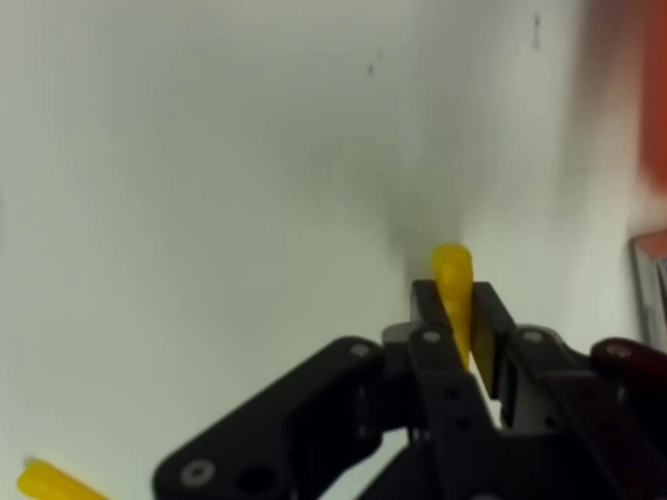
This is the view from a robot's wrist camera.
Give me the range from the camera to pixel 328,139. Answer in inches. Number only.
7.3

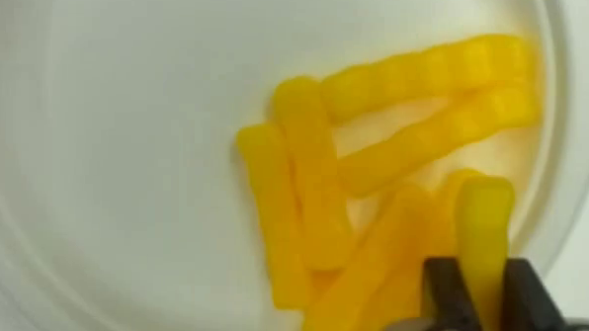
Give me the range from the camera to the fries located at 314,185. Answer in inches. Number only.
7.4

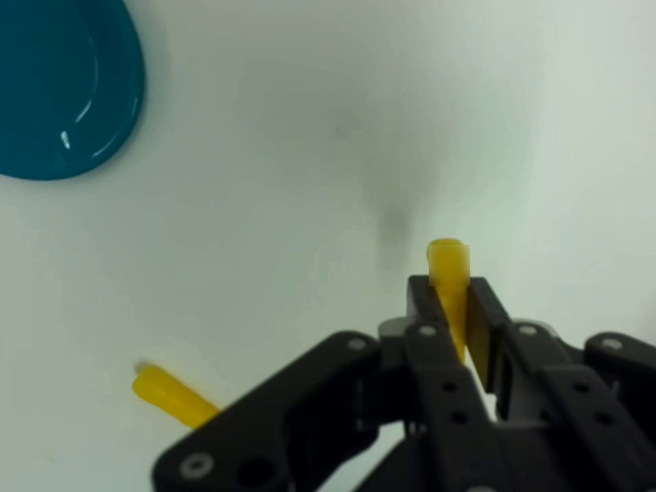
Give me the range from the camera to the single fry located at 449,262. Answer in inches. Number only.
6.3

